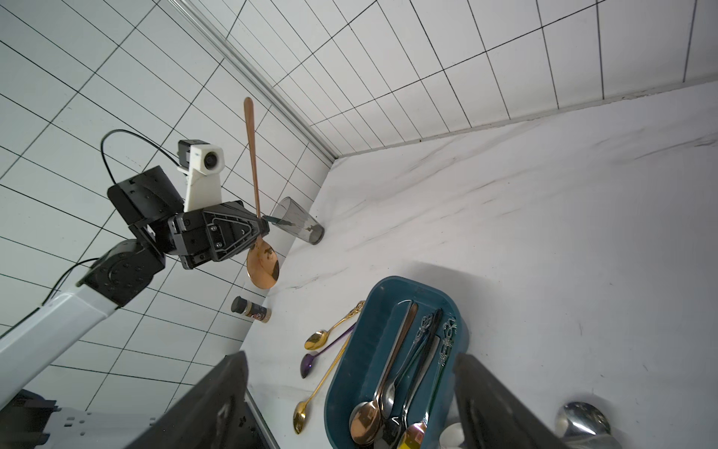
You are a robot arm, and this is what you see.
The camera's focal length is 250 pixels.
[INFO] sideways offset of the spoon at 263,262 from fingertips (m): 0.104 to the left
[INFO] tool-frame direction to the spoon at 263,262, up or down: down
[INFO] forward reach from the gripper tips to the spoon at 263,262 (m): 0.186
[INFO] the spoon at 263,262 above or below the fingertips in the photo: above
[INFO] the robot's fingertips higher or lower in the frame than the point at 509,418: higher
